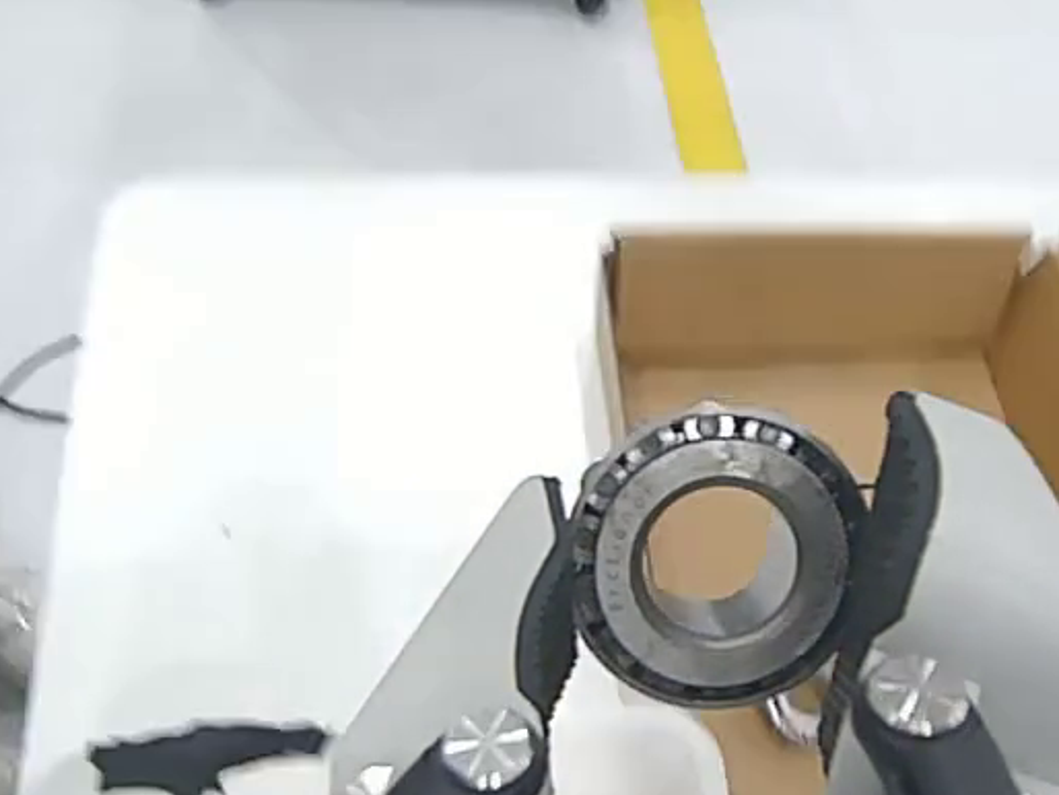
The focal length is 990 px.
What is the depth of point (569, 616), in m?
0.11
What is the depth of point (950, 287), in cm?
47.5
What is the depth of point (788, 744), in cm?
39.2
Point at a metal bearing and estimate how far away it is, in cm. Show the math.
Position in the image: (742, 647)
Endpoints: (680, 704), (741, 411)
Size in the image = √((741 − 680)² + (704 − 411)²) = 299 px
Physical size ≈ 3.6 cm
Distance from the camera = focal length × physical size ÷ size in the image = 990 × 3.6 ÷ 299 = 11.9 cm
